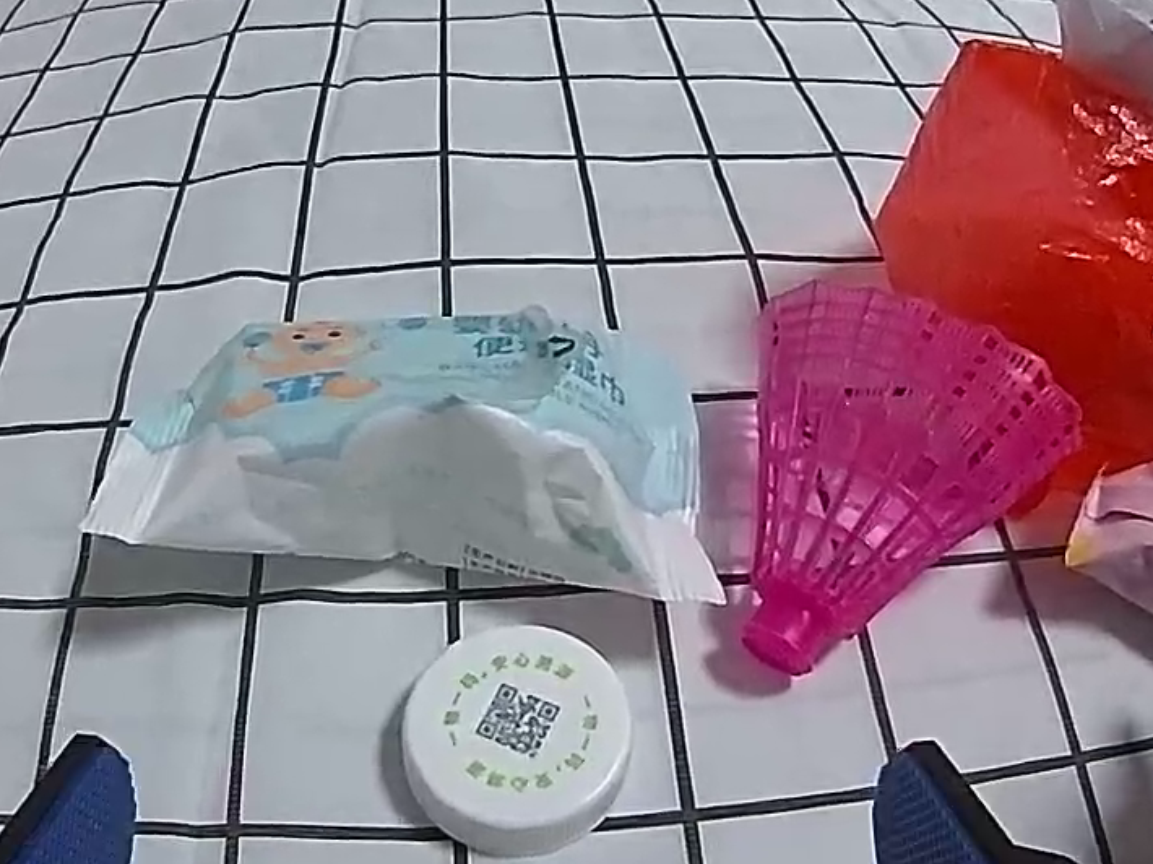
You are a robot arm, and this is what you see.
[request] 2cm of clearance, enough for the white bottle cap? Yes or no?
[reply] No.
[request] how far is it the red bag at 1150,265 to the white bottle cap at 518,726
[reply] 14.3cm.
